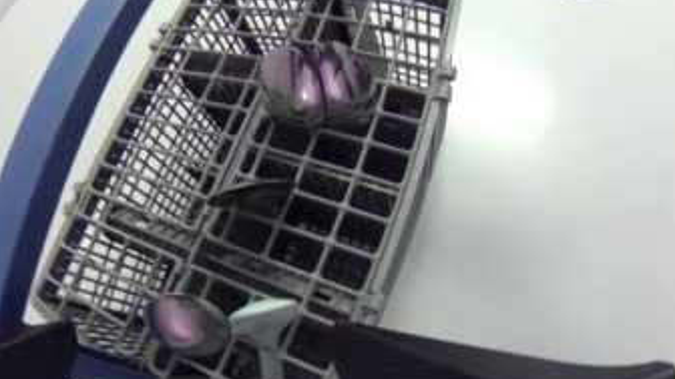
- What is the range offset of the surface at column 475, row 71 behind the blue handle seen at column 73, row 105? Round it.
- 24 cm
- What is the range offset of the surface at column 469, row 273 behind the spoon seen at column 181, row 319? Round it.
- 13 cm
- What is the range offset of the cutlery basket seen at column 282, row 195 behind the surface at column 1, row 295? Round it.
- 10 cm
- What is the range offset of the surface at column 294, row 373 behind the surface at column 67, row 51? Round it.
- 6 cm
